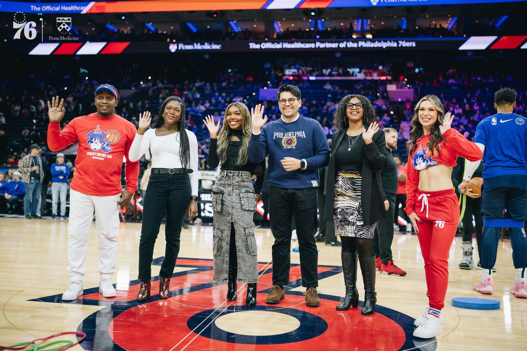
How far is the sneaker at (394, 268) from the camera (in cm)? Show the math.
Edges: (379, 269), (406, 272)
Physical span across the view ≈ 32.5 cm
Span in pixels = √((406 − 379)² + (272 − 269)²) = 27 px
Focal length ≈ 430 px
Depth = focal length × physical span ÷ span in pixels = 430 × 32.5 ÷ 27 = 517.6 cm
